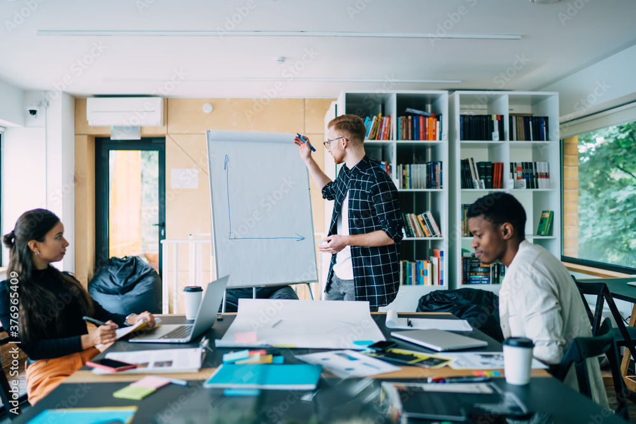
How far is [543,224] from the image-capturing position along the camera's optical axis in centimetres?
418

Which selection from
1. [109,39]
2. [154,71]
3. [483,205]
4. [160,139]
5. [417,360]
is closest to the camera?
[417,360]

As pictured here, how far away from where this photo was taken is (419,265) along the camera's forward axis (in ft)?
13.5

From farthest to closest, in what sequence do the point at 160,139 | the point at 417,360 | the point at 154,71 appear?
the point at 160,139 > the point at 154,71 > the point at 417,360

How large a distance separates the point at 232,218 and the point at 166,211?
2.83 metres

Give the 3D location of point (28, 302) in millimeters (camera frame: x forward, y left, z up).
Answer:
(1573, 1052, -328)

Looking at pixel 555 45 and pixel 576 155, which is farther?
pixel 576 155

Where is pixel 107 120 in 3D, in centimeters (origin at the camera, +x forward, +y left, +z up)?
(464, 226, 98)

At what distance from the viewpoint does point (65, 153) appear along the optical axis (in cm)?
455

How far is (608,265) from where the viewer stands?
3.96 metres

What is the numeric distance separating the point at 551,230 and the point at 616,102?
123 cm

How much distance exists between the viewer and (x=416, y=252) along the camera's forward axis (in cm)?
445

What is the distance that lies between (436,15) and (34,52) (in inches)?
120

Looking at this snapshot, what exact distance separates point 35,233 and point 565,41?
3.60m

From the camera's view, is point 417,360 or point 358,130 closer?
point 417,360

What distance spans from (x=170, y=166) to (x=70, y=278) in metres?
3.12

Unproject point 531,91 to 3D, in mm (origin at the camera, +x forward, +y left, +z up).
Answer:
(4586, -2258, 1279)

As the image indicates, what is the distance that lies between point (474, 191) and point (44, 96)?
14.9 feet

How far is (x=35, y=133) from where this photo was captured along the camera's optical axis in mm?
4465

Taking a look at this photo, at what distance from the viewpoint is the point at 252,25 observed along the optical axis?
2.95 metres

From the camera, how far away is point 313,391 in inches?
39.6

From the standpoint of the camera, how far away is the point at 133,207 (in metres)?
5.03
